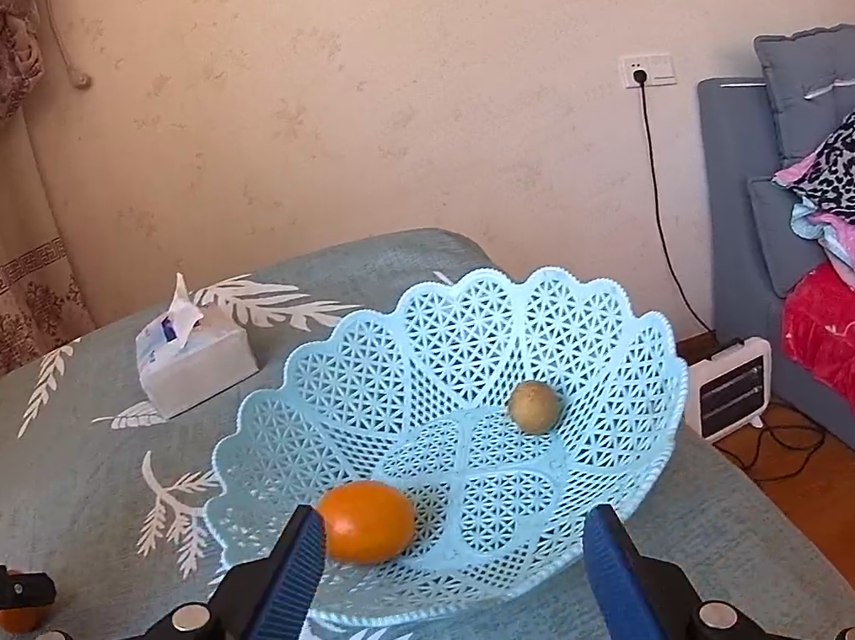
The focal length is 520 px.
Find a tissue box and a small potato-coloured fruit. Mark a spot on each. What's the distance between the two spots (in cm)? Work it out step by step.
Tissue box: pixel (176, 375), depth: about 36.6 cm
Small potato-coloured fruit: pixel (532, 405), depth: about 24.6 cm
Offset in the image plane: about 25.3 cm
Depth offset = 36.6 - 24.6 = 12.0 cm
Total distance = sqrt(offset in the image plane^2 + depth offset^2) = sqrt(25.3^2 + 12.0^2) = 28.0 cm
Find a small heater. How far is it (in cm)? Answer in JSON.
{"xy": [729, 386], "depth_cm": 116.9}
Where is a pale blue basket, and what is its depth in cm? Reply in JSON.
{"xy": [401, 397], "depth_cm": 30.5}
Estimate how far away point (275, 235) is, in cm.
112.6
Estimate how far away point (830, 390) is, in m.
1.06
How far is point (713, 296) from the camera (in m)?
1.46
